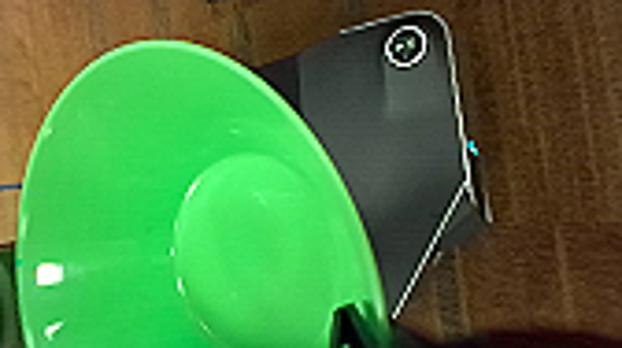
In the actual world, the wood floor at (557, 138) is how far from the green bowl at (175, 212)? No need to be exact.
Best guess: 688mm.
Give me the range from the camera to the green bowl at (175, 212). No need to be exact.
I'd say 186mm.
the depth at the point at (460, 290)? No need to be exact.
700mm from the camera.
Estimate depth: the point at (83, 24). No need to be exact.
About 1211mm.
